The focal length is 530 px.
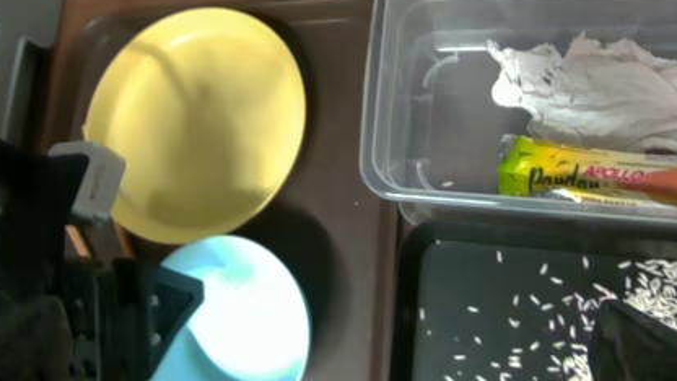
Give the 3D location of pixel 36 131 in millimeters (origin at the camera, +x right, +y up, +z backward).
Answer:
(-267, 52, -455)

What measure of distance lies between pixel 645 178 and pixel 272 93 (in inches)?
9.94

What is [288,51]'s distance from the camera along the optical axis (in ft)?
1.258

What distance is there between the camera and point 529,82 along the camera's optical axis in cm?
34.4

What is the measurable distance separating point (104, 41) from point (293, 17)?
0.583 feet

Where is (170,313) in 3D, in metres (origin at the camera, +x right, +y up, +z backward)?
(-0.092, -0.067, -0.291)

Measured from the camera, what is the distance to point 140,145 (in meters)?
0.422

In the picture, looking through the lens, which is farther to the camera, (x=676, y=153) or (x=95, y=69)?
(x=95, y=69)

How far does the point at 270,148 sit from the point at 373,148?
13.8cm

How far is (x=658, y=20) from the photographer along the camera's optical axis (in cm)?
30.9

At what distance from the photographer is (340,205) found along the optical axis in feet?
1.231

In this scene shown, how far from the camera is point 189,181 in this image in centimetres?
40.6

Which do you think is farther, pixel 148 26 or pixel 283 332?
pixel 148 26

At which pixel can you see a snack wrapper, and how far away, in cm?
(622, 173), 31.0 cm

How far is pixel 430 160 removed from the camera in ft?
1.184

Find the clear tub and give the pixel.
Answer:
(410, 105)

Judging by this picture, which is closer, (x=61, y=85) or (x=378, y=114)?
(x=378, y=114)

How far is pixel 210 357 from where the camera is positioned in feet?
1.234

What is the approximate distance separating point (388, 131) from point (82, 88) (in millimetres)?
304
